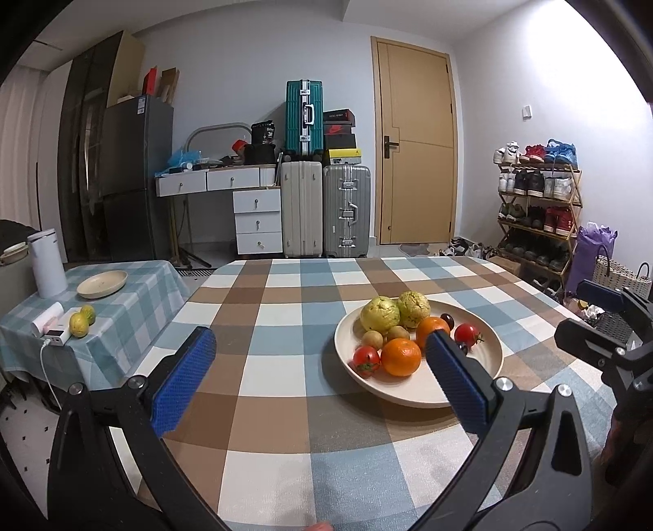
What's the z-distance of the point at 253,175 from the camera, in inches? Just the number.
67.0
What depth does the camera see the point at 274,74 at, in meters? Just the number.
1.859
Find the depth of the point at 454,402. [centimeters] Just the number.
7.4
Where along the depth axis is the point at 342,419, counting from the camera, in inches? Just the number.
7.2
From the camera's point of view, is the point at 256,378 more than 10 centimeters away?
Yes
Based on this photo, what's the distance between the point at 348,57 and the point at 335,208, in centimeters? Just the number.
159.5
